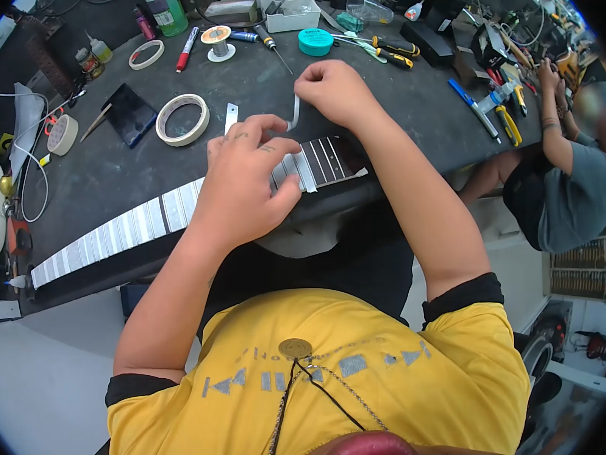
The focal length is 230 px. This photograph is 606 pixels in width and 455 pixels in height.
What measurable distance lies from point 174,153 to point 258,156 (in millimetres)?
187

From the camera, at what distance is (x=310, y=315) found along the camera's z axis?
340 mm

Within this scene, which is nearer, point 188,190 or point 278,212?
point 278,212

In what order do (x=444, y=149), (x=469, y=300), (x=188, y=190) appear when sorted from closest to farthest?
1. (x=469, y=300)
2. (x=188, y=190)
3. (x=444, y=149)

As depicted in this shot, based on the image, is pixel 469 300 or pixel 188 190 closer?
pixel 469 300

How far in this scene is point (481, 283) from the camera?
22.7 cm

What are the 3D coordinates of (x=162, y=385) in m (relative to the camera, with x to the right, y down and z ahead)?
(-0.163, 0.188, 0.189)

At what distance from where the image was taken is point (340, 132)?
31.3 centimetres

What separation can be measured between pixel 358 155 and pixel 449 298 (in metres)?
0.234

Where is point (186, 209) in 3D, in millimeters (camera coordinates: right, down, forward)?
(-149, -23, 273)

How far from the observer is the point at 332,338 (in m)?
0.302

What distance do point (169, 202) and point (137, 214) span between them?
2.17 inches

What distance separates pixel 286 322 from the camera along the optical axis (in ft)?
1.074

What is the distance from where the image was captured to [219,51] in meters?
0.318

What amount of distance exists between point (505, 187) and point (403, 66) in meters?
0.823

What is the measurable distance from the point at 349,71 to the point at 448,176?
3.838ft

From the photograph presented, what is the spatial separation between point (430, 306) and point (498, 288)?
0.106 meters

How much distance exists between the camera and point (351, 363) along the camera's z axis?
0.234m

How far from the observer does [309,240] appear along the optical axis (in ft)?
3.509

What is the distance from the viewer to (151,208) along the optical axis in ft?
0.872

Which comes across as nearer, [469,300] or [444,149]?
[469,300]

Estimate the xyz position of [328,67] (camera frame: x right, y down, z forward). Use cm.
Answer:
(3.5, -20.2, 24.3)

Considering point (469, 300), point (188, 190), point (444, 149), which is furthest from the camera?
point (444, 149)
